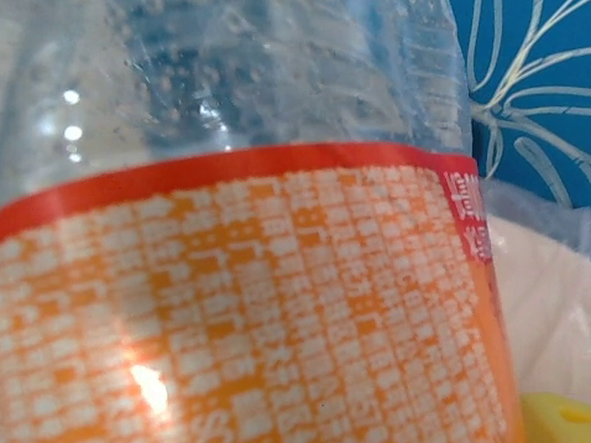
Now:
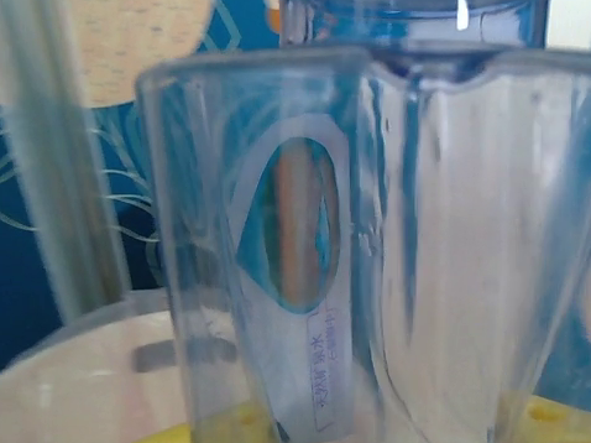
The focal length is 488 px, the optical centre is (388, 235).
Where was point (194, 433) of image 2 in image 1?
on the gripper
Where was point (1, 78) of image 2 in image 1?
out of view
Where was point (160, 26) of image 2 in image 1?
out of view
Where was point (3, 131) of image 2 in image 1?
out of view
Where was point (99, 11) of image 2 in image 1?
out of view
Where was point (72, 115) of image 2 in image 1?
out of view
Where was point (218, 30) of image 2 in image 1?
out of view
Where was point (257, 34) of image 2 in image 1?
out of view
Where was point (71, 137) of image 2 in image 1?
out of view
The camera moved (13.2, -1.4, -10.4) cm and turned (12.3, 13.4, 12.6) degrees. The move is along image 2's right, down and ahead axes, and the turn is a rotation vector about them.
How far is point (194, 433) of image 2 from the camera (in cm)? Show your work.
In image 1: it moves with the camera, so can't triangulate
Depth: about 7.4 cm
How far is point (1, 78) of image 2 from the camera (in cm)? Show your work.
In image 1: out of view, so can't triangulate
Depth: about 33.7 cm
